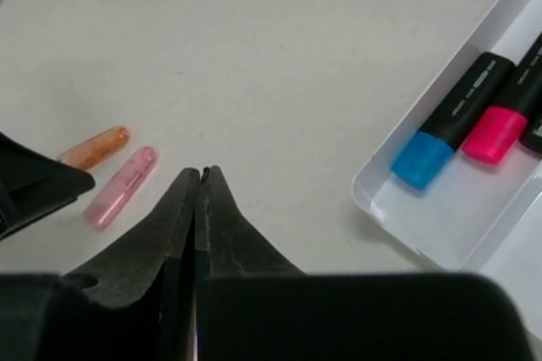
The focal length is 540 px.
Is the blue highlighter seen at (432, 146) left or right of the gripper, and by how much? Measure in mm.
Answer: 139 right
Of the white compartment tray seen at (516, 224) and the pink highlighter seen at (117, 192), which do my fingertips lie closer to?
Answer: white compartment tray
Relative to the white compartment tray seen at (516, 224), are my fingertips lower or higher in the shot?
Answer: higher
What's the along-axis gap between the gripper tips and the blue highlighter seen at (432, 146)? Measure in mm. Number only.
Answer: 118
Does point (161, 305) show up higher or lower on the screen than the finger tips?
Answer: lower
